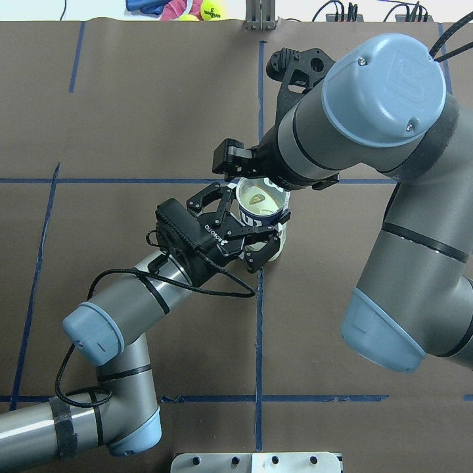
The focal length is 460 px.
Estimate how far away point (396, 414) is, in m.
0.752
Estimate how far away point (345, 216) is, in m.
0.871
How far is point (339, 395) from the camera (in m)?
0.760
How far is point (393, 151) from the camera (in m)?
0.347
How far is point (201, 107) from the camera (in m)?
0.956
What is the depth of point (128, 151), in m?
0.922
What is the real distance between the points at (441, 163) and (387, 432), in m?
0.539
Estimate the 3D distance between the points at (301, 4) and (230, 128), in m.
0.489
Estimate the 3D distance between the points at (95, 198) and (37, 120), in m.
0.223
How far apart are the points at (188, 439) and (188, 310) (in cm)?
20.8
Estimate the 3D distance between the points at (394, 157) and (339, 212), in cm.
52.6
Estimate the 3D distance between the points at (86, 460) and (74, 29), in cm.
88.1
